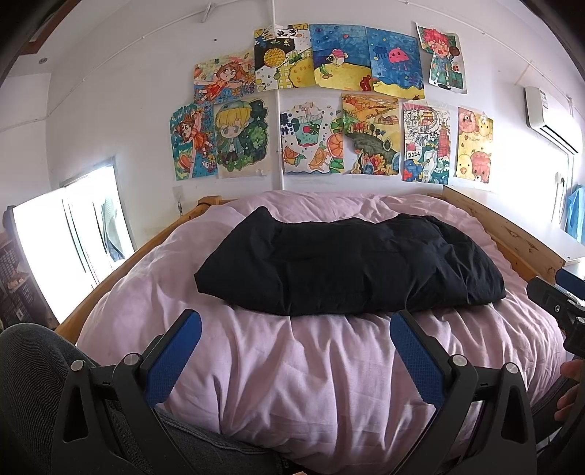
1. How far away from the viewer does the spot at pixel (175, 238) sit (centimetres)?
51.7 centimetres
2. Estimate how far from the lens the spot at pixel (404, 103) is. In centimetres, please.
74.0 centimetres
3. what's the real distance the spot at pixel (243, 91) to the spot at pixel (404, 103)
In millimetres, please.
693 millimetres
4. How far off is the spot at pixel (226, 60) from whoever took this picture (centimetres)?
70.8 centimetres
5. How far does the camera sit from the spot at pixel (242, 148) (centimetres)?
89.7 centimetres
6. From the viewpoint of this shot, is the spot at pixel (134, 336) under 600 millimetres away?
yep
